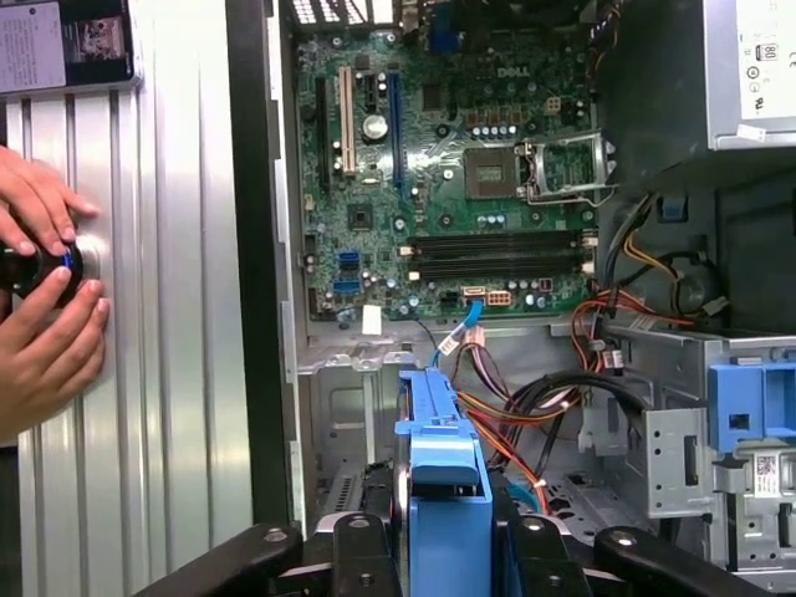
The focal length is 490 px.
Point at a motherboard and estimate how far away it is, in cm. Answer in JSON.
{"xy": [449, 154], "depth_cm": 40.7}
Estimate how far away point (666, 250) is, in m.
0.416
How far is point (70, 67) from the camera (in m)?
0.417
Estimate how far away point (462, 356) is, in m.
0.420
